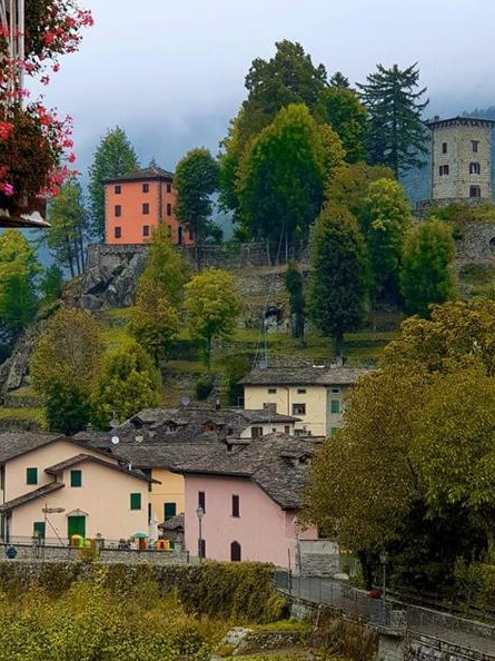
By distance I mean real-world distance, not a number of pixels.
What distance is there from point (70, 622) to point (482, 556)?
27699mm

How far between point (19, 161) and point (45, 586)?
4896cm

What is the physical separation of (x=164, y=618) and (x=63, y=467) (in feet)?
71.6

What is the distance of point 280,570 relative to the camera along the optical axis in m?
54.1

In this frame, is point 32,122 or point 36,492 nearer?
point 32,122

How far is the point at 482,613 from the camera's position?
1690 inches

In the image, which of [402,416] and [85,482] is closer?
[402,416]

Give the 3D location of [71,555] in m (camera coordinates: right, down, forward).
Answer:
(-7.15, 9.16, 61.76)

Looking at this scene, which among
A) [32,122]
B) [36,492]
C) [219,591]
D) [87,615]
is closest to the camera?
[32,122]

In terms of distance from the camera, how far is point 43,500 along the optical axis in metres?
70.3

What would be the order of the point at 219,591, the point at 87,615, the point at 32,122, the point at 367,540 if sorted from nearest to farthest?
1. the point at 32,122
2. the point at 87,615
3. the point at 367,540
4. the point at 219,591

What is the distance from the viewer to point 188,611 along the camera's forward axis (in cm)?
5564

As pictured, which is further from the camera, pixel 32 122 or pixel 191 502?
pixel 191 502

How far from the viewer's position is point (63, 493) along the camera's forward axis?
7039 cm

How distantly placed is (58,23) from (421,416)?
3546 cm

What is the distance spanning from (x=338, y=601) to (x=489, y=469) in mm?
9364

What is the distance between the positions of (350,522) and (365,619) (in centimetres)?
300

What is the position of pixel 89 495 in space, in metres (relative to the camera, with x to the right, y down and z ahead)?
(-7.33, 7.67, 70.49)

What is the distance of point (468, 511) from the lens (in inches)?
1753

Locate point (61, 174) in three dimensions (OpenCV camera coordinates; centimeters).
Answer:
(-149, -125, 1218)

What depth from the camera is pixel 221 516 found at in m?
60.9

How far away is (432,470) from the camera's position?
4399 centimetres

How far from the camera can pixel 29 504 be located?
70.4 m
